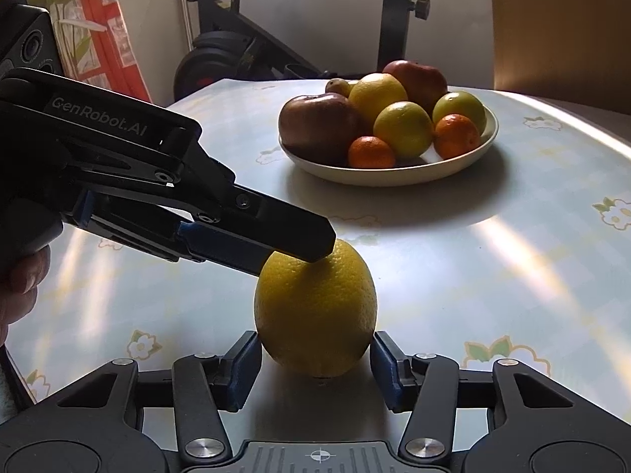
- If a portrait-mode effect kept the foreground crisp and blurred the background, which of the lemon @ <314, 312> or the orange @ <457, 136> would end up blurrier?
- The orange.
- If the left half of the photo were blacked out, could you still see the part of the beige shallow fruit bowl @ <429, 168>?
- Yes.
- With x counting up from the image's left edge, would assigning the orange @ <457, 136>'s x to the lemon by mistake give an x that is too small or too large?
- Too large.
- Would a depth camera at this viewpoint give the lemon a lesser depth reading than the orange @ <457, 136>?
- Yes.
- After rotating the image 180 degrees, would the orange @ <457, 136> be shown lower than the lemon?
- Yes.
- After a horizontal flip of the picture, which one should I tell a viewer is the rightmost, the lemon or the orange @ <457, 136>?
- The lemon.
